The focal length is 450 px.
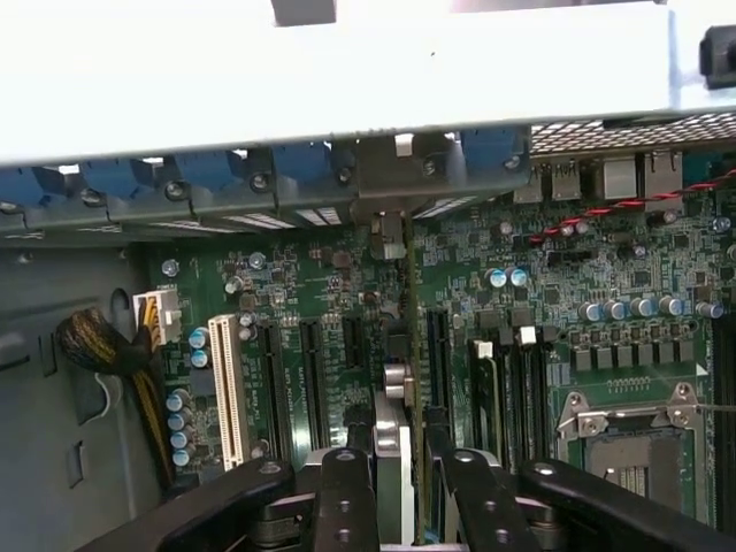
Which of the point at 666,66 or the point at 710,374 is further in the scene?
the point at 710,374

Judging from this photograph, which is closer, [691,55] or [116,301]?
[691,55]

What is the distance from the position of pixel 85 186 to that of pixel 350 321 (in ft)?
0.421

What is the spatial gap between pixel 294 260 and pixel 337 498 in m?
0.143

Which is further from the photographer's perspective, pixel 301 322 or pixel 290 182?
pixel 301 322

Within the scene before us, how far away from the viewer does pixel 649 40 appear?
68mm

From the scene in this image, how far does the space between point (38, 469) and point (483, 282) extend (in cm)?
19.0

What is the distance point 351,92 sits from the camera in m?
0.067

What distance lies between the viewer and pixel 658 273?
22.3 cm

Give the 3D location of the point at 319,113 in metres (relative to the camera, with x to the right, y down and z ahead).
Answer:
(-0.007, -0.025, 0.067)

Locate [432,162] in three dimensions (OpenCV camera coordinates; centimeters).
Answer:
(1.6, -2.9, 10.9)

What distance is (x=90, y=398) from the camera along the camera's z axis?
0.174 m

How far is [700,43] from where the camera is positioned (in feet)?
0.227

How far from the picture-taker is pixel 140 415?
0.209 meters

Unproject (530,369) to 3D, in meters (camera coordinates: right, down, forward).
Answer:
(0.081, 0.043, 0.222)

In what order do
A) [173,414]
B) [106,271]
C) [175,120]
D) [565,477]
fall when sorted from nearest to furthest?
[175,120] → [565,477] → [106,271] → [173,414]

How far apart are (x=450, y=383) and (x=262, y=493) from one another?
0.466 feet

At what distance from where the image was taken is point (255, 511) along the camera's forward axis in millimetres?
94

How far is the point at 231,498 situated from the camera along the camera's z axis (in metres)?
0.089

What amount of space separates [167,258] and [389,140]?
0.493 ft

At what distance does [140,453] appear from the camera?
207 millimetres

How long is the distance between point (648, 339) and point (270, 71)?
0.229m

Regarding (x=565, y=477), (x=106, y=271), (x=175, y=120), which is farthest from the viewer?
(x=106, y=271)
